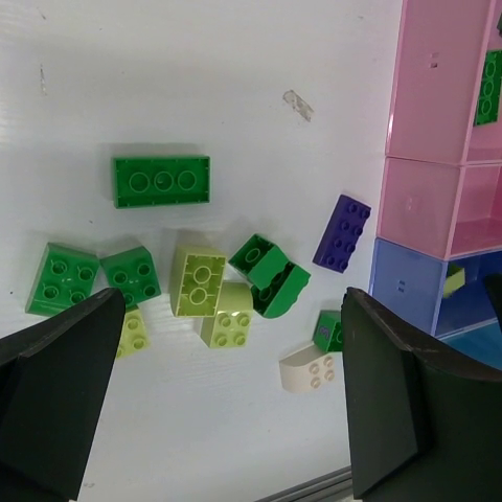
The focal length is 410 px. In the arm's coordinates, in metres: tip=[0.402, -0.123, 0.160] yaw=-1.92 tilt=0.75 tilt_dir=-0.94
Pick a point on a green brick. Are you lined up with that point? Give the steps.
Green brick: pixel (144, 180)
Spot straight below the gripper: (124, 225)
Offset right in the picture ≈ 0.013 m
Offset up in the picture ≈ 0.030 m
Picture right, in the arm's axes = (cos(yaw), sin(yaw)) = (cos(-1.92), sin(-1.92)) = (-0.342, -0.940)
Picture up, in the arm's axes = (-sin(yaw), cos(yaw)) = (0.940, -0.342)
Move = offset right · picture right + offset up · picture up = 0.013 · (-0.342, -0.940) + 0.030 · (0.940, -0.342) = (0.024, -0.022) m
Goal = tip + move = (0.402, -0.123) + (0.024, -0.022) = (0.426, -0.145) m
Distance to move = √(0.024² + (-0.022)²) = 0.033 m
Lined up (within 0.02 m)? 0.033 ≥ 0.02, so no
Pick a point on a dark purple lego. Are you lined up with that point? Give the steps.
Dark purple lego: pixel (349, 219)
Spot straight below the gripper: (124, 225)
Offset right in the picture ≈ 0.189 m
Offset up in the picture ≈ -0.009 m
Picture right, in the arm's axes = (cos(yaw), sin(yaw)) = (cos(-1.92), sin(-1.92)) = (-0.342, -0.940)
Picture up, in the arm's axes = (-sin(yaw), cos(yaw)) = (0.940, -0.342)
Move = offset right · picture right + offset up · picture up = 0.189 · (-0.342, -0.940) + (-0.009) · (0.940, -0.342) = (-0.073, -0.175) m
Goal = tip + move = (0.402, -0.123) + (-0.073, -0.175) = (0.329, -0.298) m
Distance to move = √((-0.073)² + (-0.175)²) = 0.190 m
Lined up (within 0.02 m)? 0.190 ≥ 0.02, so no
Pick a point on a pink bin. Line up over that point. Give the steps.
Pink bin: pixel (447, 36)
Spot straight below the gripper: (124, 225)
Offset right in the picture ≈ 0.228 m
Offset up in the picture ≈ 0.131 m
Picture right, in the arm's axes = (cos(yaw), sin(yaw)) = (cos(-1.92), sin(-1.92)) = (-0.342, -0.940)
Picture up, in the arm's axes = (-sin(yaw), cos(yaw)) = (0.940, -0.342)
Move = offset right · picture right + offset up · picture up = 0.228 · (-0.342, -0.940) + 0.131 · (0.940, -0.342) = (0.045, -0.259) m
Goal = tip + move = (0.402, -0.123) + (0.045, -0.259) = (0.447, -0.382) m
Distance to move = √(0.045² + (-0.259)²) = 0.263 m
Lined up already (within 0.02 m)? 0.263 ≥ 0.02, so no
